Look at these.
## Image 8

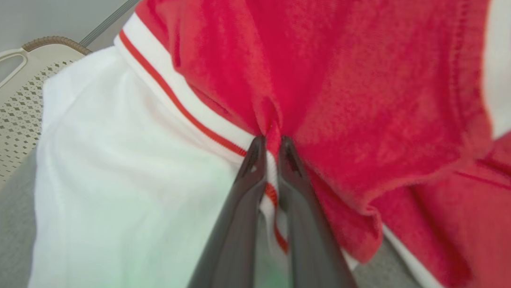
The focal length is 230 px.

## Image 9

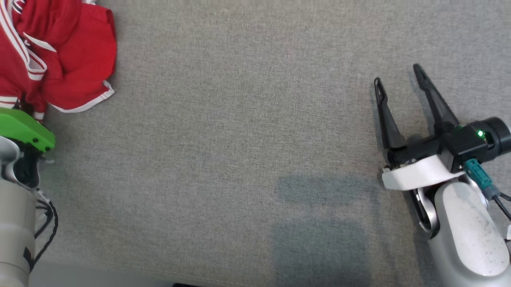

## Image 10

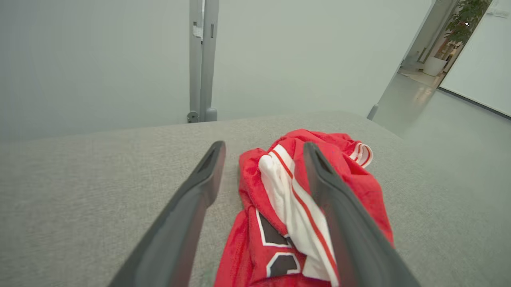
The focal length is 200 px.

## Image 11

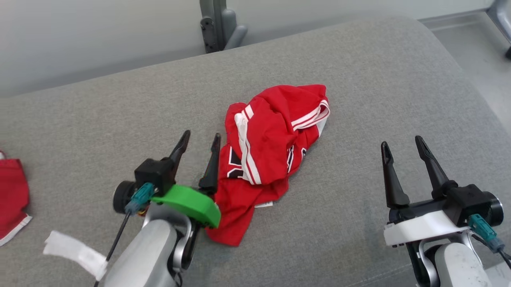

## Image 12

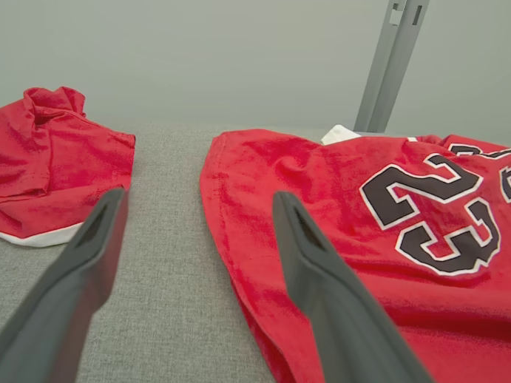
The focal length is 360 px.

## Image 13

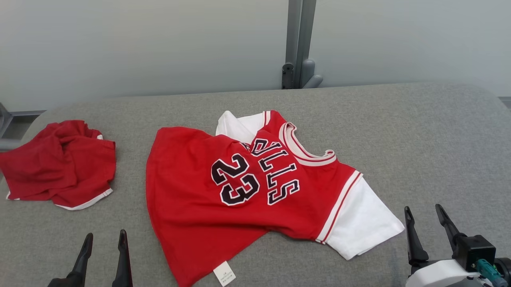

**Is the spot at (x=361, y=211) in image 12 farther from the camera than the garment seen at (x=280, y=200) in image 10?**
yes

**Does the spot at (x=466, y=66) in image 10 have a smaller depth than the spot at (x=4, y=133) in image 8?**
no

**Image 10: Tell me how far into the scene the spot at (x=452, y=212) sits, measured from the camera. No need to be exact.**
29 cm

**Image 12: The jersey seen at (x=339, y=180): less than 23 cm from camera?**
no

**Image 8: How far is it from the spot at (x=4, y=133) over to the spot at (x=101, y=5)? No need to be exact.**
31 cm

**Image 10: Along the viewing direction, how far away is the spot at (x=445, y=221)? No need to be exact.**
27 cm

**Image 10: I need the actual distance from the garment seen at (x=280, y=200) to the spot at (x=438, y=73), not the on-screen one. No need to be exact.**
411 cm

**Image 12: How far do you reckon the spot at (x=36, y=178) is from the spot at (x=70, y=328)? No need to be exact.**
25 cm

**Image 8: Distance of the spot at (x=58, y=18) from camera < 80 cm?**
yes

